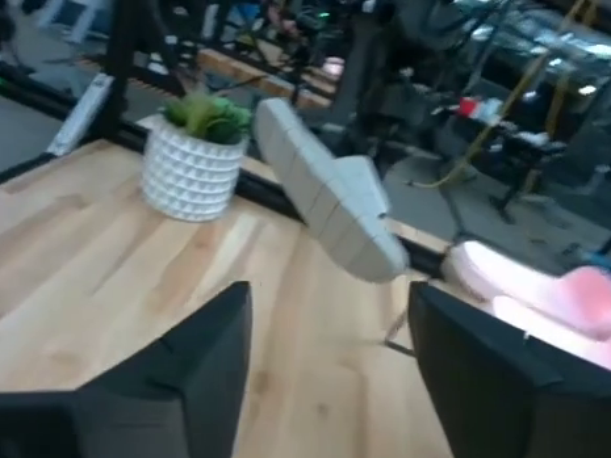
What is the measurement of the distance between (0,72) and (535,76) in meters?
4.730

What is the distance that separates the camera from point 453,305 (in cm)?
8.8

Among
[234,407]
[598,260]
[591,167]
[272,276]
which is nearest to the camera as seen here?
[234,407]

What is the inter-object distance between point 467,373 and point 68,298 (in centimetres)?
43.4

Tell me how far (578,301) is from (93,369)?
45.8 cm

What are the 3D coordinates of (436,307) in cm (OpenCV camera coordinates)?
(2.7, 1.6, 8.8)

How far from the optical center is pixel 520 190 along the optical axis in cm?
454.5

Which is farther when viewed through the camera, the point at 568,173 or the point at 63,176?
the point at 568,173

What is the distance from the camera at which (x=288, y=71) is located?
71.14 inches

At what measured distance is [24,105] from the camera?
725 millimetres

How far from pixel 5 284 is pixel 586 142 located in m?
5.004

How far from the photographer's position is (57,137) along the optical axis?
25.70 inches

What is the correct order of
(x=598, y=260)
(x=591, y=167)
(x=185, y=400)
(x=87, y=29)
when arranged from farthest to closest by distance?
(x=591, y=167), (x=598, y=260), (x=87, y=29), (x=185, y=400)

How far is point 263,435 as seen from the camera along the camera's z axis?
0.378 metres

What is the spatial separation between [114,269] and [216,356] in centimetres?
45.1

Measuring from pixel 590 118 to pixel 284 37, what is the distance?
363.6 centimetres

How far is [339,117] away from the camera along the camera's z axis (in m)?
0.458

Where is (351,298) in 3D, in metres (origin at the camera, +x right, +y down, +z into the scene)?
(0.065, 0.099, 0.615)

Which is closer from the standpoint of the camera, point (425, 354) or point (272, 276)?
point (425, 354)

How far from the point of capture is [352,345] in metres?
0.529

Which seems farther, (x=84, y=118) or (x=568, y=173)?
(x=568, y=173)

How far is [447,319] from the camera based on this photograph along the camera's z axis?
0.083 metres

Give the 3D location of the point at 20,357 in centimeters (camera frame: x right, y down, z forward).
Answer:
(-23.5, 10.6, 34.9)
